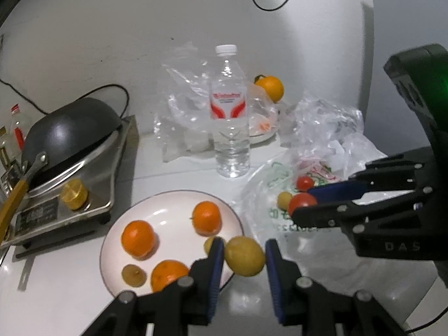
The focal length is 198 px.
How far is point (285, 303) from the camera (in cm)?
6.8
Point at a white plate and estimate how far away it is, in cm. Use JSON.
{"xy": [180, 197], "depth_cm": 27.0}
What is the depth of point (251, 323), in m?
0.161
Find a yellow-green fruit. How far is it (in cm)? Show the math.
Location: (245, 256)
Edges: (234, 236), (254, 276)
Apparent span = sqrt((254 - 234)^2 + (276 - 236)^2) = 45 px
Physical span: about 2.7 cm
Depth = focal length * physical span / apparent span = 198 * 2.7 / 45 = 11.9 cm
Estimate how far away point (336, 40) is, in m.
0.566
